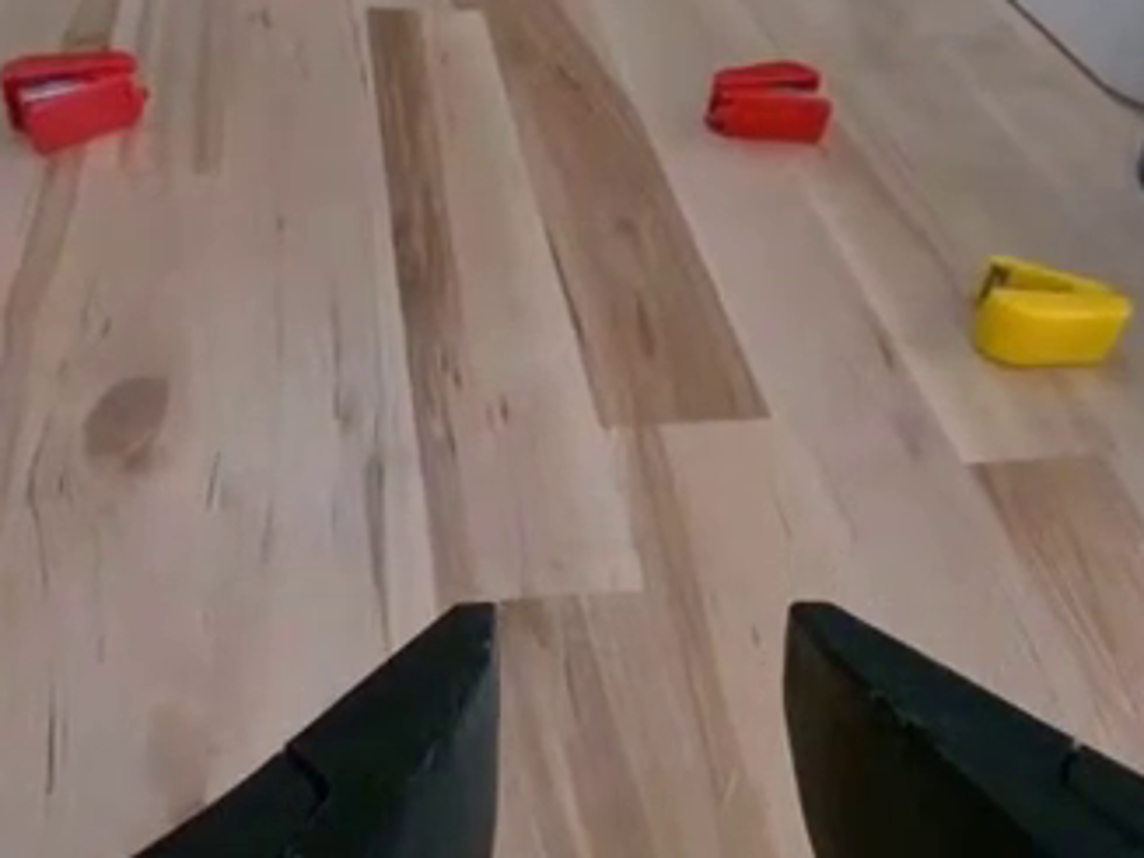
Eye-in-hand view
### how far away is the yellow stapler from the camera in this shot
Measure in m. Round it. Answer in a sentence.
Judging by eye, the yellow stapler is 0.30 meters from the camera.

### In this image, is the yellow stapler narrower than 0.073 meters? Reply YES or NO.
YES

